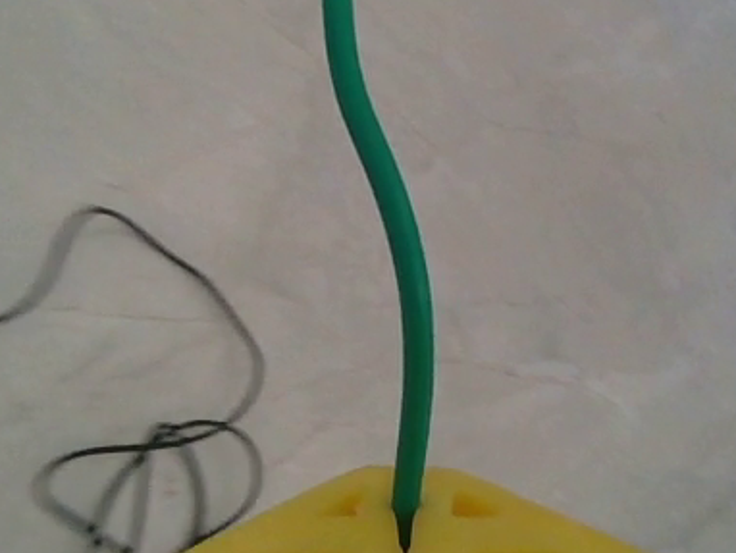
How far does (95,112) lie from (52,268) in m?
0.05

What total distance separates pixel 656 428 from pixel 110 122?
0.27 meters

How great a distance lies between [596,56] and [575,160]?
7.2cm

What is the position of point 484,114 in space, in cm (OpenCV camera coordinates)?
(5.3, -7.3, 33.5)

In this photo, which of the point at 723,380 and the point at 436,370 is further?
the point at 723,380

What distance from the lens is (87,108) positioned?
0.23m

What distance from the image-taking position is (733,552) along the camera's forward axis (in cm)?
36.8

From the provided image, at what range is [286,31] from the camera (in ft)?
0.93

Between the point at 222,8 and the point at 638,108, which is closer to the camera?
the point at 222,8

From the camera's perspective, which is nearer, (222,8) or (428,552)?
(428,552)

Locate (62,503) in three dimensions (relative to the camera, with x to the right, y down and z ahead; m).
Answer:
(-0.081, 0.060, 0.209)

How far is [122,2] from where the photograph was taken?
0.811ft

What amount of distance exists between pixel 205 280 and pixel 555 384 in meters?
0.16

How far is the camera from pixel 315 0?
0.961 feet

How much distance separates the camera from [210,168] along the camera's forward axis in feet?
0.83

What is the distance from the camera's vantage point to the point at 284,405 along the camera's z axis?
0.25 meters

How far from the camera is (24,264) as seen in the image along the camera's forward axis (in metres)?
0.21

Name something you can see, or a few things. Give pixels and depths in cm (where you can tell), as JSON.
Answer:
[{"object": "counter", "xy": [661, 184], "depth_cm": 40.4}, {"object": "green cable", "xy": [367, 126]}, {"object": "black cable", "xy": [158, 430]}]
